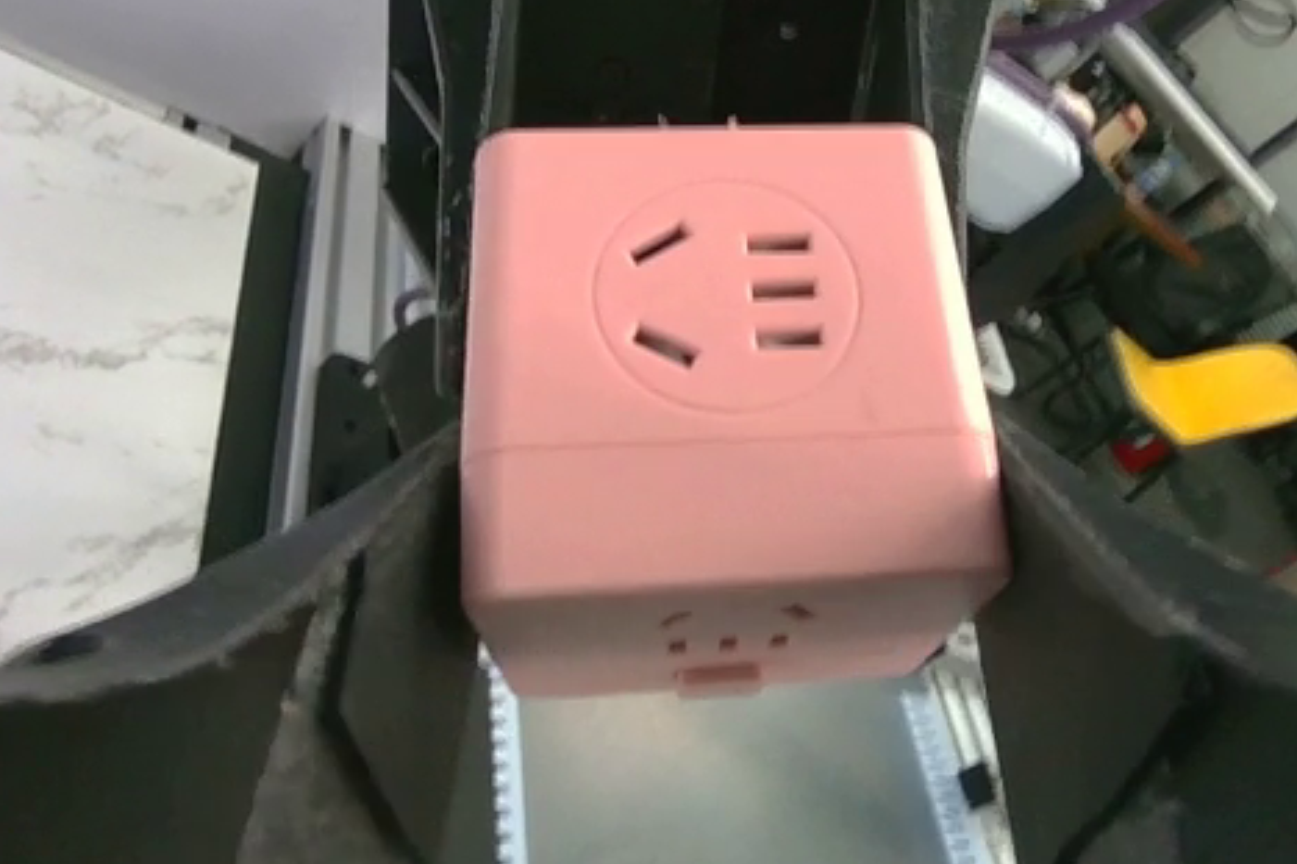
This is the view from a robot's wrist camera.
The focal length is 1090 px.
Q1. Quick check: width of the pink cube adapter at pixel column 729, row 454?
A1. 57mm.

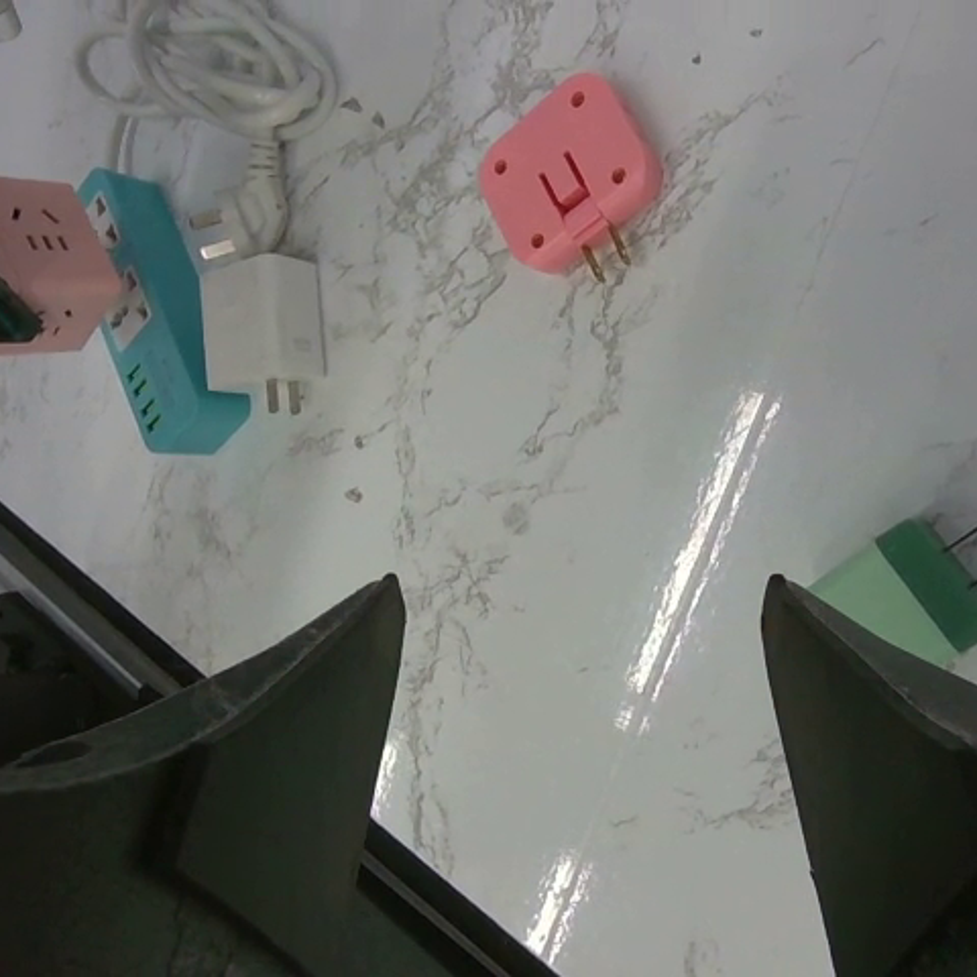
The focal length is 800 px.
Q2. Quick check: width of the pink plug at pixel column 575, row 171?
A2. 65mm.

